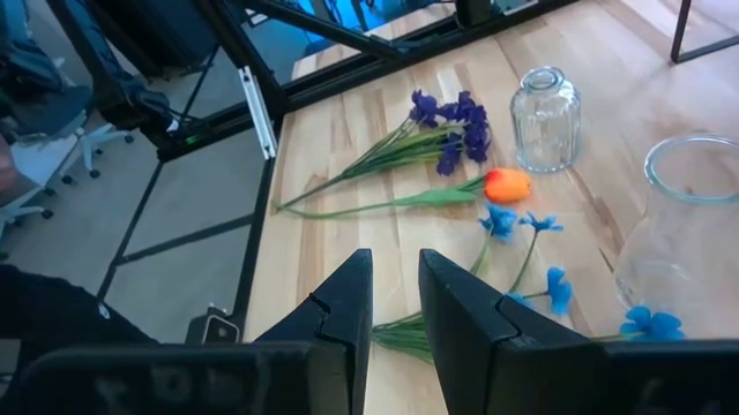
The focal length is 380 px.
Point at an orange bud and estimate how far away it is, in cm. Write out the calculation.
Location: (506, 180)
Opposite edges: (485, 185), (530, 185)
Apparent span = 530 - 485 = 45 px
Real span ~ 4.1 cm
Depth = focal length * real span / apparent span = 380 * 4.1 / 45 = 34.6 cm
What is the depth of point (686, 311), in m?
0.267
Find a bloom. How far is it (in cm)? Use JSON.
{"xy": [658, 326], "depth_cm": 25.7}
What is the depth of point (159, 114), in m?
0.663
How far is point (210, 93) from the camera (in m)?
3.025
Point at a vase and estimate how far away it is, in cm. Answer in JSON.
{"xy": [545, 103], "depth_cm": 33.0}
